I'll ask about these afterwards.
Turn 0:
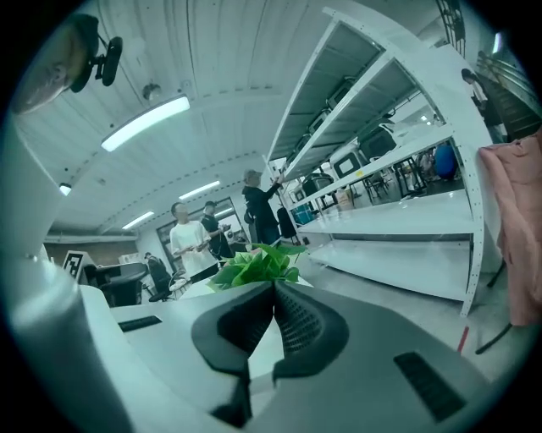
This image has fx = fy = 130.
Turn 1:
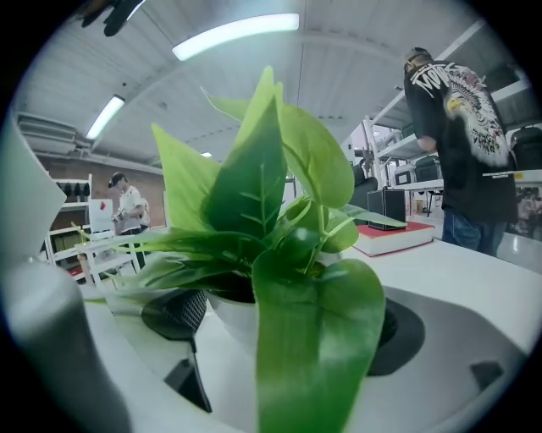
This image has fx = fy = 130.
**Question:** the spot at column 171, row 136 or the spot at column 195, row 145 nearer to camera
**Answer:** spot at column 171, row 136

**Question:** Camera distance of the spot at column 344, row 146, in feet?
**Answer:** 15.0

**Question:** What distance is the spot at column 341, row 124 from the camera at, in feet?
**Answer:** 8.7

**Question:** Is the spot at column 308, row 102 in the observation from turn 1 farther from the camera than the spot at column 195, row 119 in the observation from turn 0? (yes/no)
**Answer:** Yes

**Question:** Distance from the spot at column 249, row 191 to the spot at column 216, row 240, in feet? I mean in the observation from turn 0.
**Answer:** 3.9

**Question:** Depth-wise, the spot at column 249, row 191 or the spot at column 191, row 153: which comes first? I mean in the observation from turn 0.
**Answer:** spot at column 249, row 191

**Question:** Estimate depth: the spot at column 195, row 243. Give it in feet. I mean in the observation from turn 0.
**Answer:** 5.0

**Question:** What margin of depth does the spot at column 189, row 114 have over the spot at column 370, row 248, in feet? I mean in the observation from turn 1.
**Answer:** 5.4

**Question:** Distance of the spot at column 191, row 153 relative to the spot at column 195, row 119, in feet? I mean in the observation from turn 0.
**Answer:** 3.0

